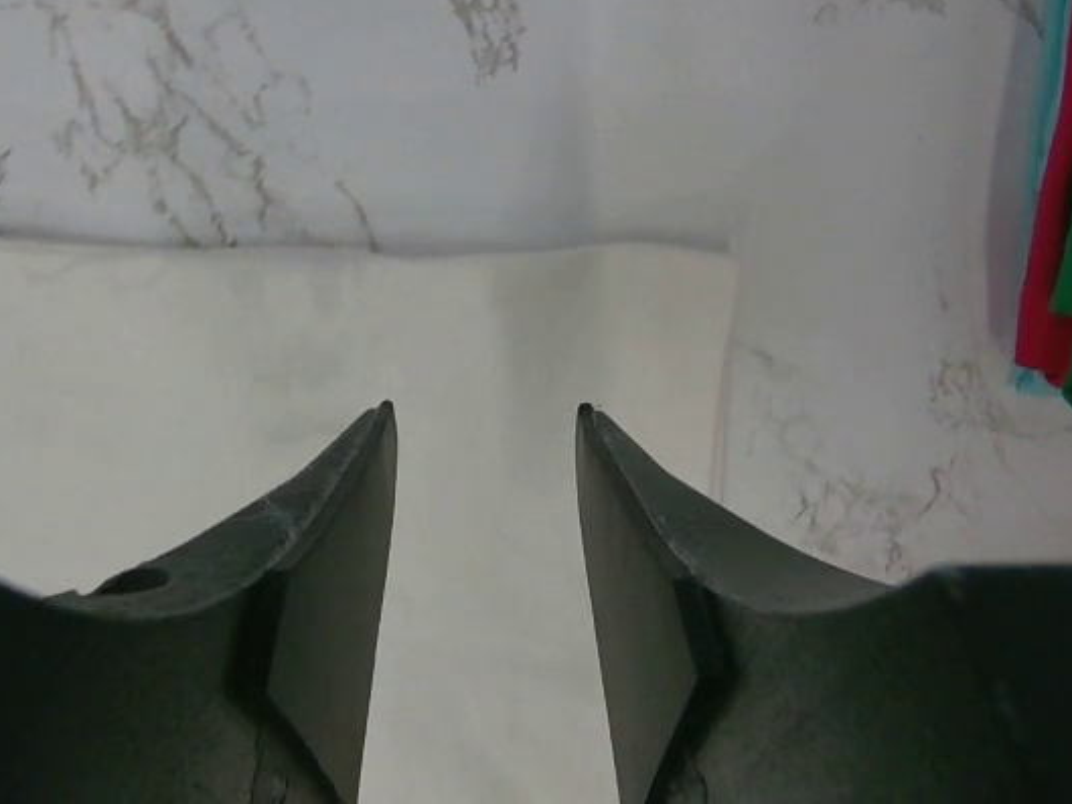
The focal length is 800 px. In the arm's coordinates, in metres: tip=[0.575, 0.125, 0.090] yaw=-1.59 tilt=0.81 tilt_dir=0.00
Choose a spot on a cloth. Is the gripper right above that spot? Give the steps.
Cloth: at (1048, 337)
Where the gripper would land: (489, 381)
Error right in the picture: about 0.138 m
Error up in the picture: about 0.013 m
Picture right, in the arm's axes = (cos(yaw), sin(yaw)) = (cos(-1.59), sin(-1.59)) = (-0.019, -1.000)
Picture up, in the arm's axes = (-sin(yaw), cos(yaw)) = (1.000, -0.019)
Move = error right * picture right + error up * picture up = 0.138 * (-0.019, -1.000) + 0.013 * (1.000, -0.019) = (0.010, -0.138) m
New position = tip + move = (0.575, 0.125) + (0.010, -0.138) = (0.585, -0.013) m
Distance to move = sqrt(0.010^2 + (-0.138)^2) = 0.138 m
Lined up (within 0.02 m)? 0.138 >= 0.02, so no
